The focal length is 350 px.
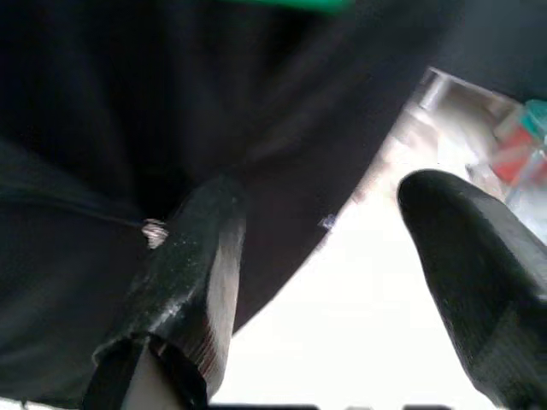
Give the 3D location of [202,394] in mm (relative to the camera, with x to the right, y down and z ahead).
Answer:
(-13, 35, 62)

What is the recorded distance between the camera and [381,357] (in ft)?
2.61

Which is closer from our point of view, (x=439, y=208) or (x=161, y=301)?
(x=161, y=301)

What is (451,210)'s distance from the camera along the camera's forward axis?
7.5 centimetres

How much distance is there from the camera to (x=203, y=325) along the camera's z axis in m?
0.06

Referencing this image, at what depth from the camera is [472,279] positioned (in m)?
0.07

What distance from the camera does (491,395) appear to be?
0.207ft

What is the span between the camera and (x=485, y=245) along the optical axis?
0.209 ft

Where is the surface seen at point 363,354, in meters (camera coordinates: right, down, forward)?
(0.203, 0.357, 0.791)

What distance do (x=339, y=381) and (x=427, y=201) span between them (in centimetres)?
78.6

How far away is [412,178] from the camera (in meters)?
0.10

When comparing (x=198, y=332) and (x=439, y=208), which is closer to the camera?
(x=198, y=332)

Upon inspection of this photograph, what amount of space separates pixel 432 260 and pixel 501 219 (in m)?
0.02

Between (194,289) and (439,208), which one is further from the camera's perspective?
(439,208)

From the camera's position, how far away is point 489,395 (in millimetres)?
64

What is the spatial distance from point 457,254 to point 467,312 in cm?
1.1

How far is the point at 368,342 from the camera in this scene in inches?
31.74

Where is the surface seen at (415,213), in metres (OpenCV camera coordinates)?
(0.037, 0.003, 0.090)

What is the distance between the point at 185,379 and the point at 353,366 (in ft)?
2.69

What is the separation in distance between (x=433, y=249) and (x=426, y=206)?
0.44 inches
